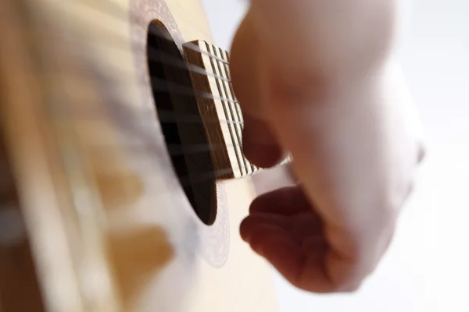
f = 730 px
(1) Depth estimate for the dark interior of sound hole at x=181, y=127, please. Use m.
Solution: 0.309 m or so.
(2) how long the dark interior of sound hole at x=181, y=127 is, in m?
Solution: I make the dark interior of sound hole at x=181, y=127 about 0.088 m.
